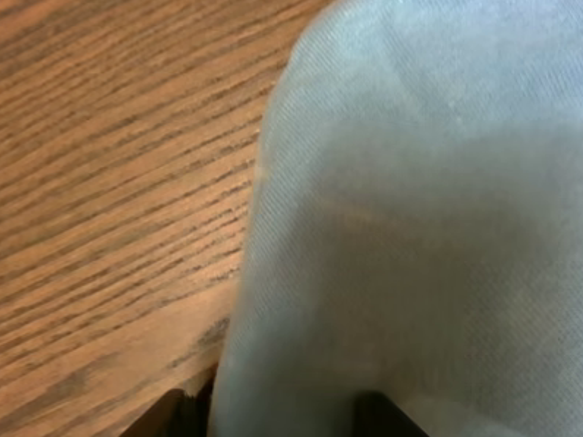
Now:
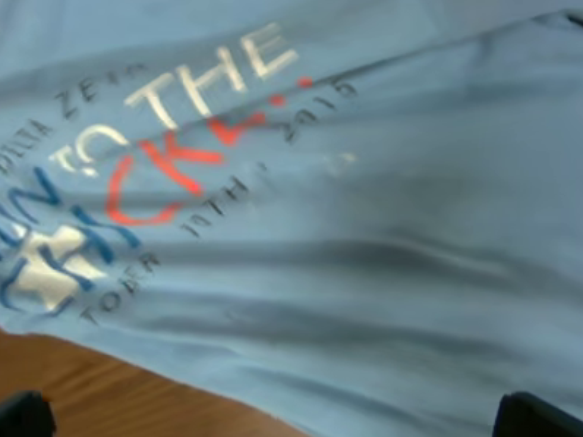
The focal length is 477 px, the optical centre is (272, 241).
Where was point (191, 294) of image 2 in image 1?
out of view
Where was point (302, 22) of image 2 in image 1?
out of view
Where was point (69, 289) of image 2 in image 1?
out of view
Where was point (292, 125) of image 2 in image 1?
out of view
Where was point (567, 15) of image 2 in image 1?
out of view
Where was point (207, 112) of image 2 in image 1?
out of view
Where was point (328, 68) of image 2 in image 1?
out of view
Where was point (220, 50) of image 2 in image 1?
out of view
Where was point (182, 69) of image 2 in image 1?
out of view
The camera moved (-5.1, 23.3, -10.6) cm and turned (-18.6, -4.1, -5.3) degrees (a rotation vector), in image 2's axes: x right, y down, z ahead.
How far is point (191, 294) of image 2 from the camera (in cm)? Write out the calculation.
Match in image 1: out of view, so can't triangulate
Depth by eye ≈ 33.3 cm
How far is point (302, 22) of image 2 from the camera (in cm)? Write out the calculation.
Match in image 1: out of view, so can't triangulate
Depth by eye ≈ 27.3 cm
